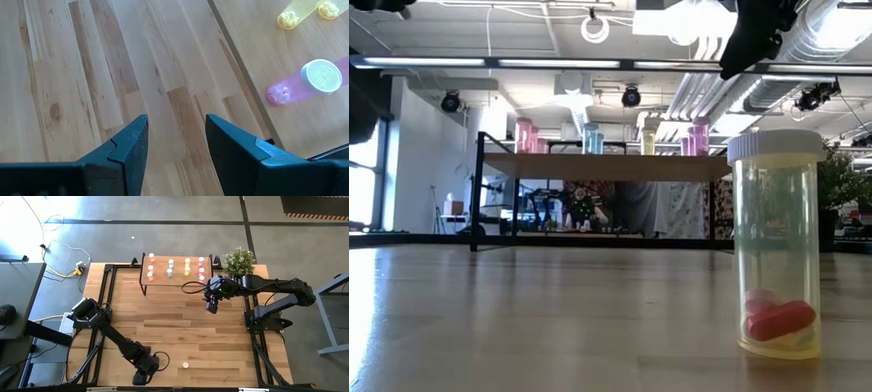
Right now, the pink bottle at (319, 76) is 0.11 m from the gripper tips.
